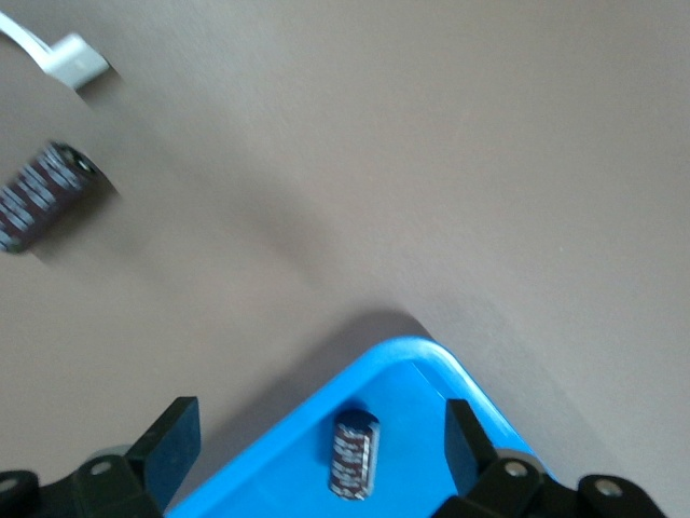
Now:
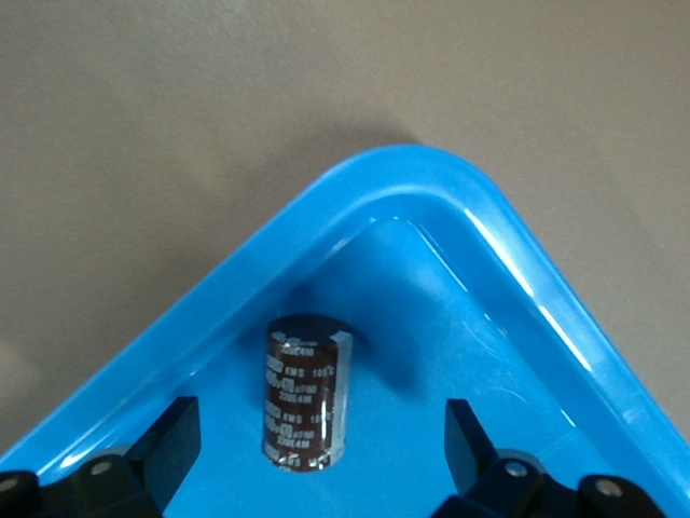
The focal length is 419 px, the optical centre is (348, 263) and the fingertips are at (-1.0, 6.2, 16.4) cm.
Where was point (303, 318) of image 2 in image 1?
[352, 414]
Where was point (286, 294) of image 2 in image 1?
[344, 402]
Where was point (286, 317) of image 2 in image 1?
[344, 413]
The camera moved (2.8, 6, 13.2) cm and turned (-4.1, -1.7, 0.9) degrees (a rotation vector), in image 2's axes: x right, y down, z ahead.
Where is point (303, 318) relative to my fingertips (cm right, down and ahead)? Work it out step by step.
Same point in image 1: (352, 414)
Lens distortion: small
Without the rotation = (352, 414) rotated by (4.1, 1.7, -0.9) degrees = (366, 381)
Disparity in x = 366 − 303 = 63 px
Pixels from centre = 366 − 348 = 18 px
Depth = (focal length × move right − pixels from centre × move ahead) / disparity = (419 × 2.8 − 18 × 13.2) / 63 = (1173.2 − 237.6) / 63 = 935.6 / 63 = 14.9 cm
Right of the camera = (x − centre x) × depth / focal length = (303 − 348) × 14.9 / 419 = -1.6 cm
Down from the camera = (y − centre y) × depth / focal length = (318 − 263) × 14.9 / 419 = 2.0 cm
Offset = (right, down, depth) − fingertips = (-1.6, 2.0, 14.9) − (-1.0, 6.2, 16.4) = (-0.6, -4.2, -1.5) cm
If I closed now, would that point be between the fingertips? no
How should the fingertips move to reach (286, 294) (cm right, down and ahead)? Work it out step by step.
Same point in image 1: (344, 402)
Lens distortion: small
Without the rotation = (344, 402) rotated by (4.1, 1.7, -0.9) degrees = (358, 369)
Disparity in y = 369 − 294 = 75 px
Pixels from centre = 369 − 263 = 106 px
Depth = (focal length × move down − pixels from centre × move ahead) / disparity = (419 × 6 − 106 × 13.2) / 75 = (2514 − 1399.2) / 75 = 1114.8 / 75 = 14.9 cm
Right of the camera = (x − centre x) × depth / focal length = (286 − 348) × 14.9 / 419 = -2.2 cm
Down from the camera = (y − centre y) × depth / focal length = (294 − 263) × 14.9 / 419 = 1.1 cm
Offset = (right, down, depth) − fingertips = (-2.2, 1.1, 14.9) − (-1.0, 6.2, 16.4) = (-1.2, -5.1, -1.5) cm
If I closed now, would that point be between the fingertips? no
